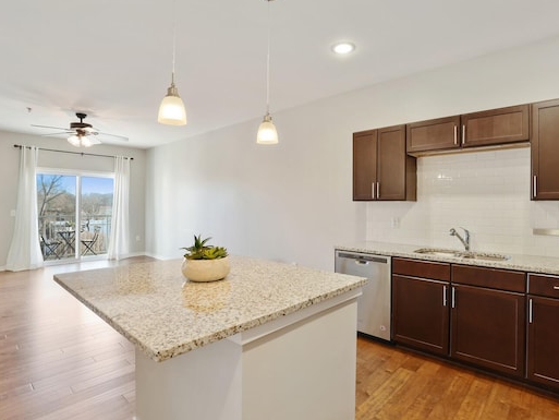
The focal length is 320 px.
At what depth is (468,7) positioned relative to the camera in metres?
2.19

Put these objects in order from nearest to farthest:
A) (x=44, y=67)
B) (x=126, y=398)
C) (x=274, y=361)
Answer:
1. (x=274, y=361)
2. (x=126, y=398)
3. (x=44, y=67)

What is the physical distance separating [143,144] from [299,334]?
24.2 ft

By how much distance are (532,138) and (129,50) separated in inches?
138

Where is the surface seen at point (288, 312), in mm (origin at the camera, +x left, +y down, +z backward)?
(-41, 426, -1346)

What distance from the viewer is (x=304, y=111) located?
4.44 m

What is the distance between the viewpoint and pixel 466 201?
2.99m

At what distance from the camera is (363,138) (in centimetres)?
343

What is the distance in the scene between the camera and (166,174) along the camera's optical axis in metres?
7.68

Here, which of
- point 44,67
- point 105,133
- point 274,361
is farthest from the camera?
point 105,133

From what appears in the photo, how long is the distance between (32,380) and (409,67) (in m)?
4.28

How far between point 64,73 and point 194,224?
3.63m

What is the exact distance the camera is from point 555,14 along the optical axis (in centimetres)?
222

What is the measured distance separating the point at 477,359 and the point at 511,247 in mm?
1014

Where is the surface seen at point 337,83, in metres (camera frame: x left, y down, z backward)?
(-0.68, -1.46, -3.68)

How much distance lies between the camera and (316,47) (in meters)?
2.86

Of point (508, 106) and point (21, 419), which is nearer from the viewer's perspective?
point (21, 419)

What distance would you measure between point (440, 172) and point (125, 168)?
722 centimetres

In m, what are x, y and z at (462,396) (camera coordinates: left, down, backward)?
(-1.32, 1.34, -2.23)

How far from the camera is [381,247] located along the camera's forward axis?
325 cm

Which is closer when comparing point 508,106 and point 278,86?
point 508,106

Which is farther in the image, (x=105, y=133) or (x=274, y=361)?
(x=105, y=133)

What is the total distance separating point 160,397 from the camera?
1740 millimetres
